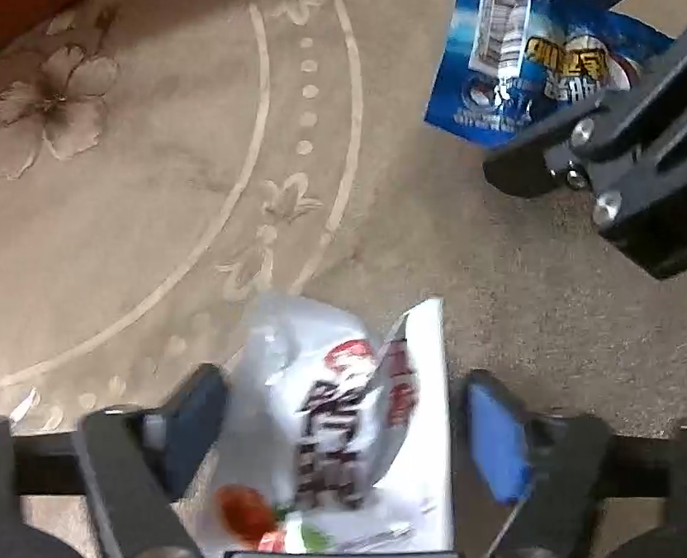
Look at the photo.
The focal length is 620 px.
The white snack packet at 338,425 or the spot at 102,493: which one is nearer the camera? The spot at 102,493, it seems.
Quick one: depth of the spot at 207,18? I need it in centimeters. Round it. Close to 20 cm.
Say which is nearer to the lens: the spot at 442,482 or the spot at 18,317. The spot at 442,482 is in front.
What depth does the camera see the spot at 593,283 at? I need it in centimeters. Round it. 17 cm.
